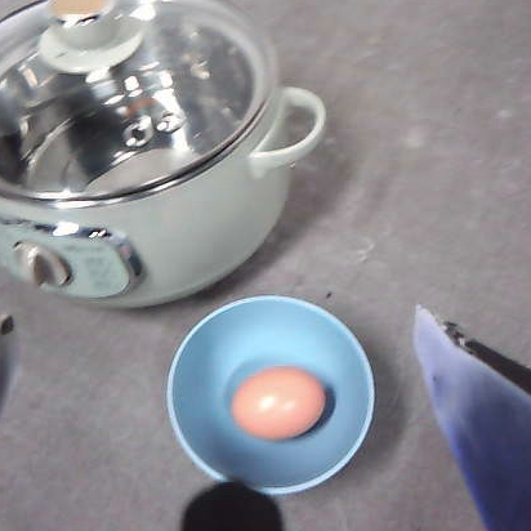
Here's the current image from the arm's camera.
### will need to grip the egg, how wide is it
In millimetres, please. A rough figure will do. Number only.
57

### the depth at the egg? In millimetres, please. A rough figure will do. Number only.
354

